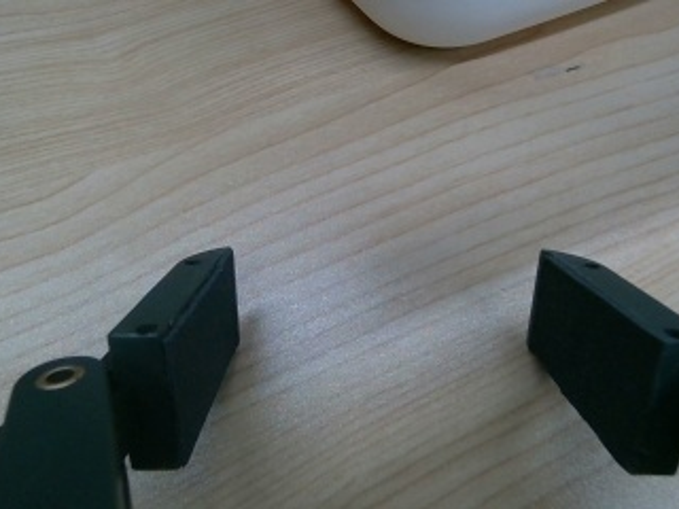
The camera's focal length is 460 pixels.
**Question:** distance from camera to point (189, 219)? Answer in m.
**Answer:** about 0.123 meters

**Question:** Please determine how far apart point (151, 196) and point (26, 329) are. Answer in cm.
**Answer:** about 4.5 centimeters

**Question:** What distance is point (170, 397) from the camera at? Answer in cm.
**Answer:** about 6.6 centimeters

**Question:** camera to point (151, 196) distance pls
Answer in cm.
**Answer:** about 12.7 centimeters

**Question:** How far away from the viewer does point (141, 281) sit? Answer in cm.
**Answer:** about 11.4 centimeters

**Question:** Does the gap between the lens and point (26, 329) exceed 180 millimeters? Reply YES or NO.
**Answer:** NO

